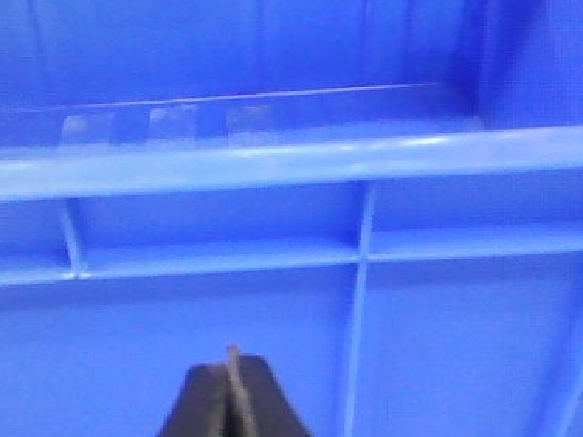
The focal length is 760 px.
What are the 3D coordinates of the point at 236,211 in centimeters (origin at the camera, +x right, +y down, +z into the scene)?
(-1.2, -0.2, 17.1)

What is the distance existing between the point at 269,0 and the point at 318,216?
0.303 metres

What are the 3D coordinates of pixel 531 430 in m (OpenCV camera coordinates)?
(0.070, 0.062, 0.234)

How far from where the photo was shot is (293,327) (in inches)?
7.81

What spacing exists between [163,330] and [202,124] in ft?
0.925

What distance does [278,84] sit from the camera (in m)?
0.482

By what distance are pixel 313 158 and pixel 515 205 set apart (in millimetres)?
50

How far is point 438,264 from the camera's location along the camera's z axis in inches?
7.43

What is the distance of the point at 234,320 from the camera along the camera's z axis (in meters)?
0.194

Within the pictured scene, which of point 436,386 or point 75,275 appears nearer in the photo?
point 75,275

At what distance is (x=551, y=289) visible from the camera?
19.8 cm

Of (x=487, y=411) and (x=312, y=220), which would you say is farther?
(x=487, y=411)

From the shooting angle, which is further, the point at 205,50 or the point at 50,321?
the point at 205,50

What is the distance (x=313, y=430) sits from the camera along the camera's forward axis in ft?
0.742

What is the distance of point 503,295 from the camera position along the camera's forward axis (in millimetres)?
198

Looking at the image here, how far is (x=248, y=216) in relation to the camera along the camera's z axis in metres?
0.172

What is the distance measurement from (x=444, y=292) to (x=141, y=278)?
7.6cm

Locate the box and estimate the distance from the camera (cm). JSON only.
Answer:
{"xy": [189, 166], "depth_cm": 16.1}
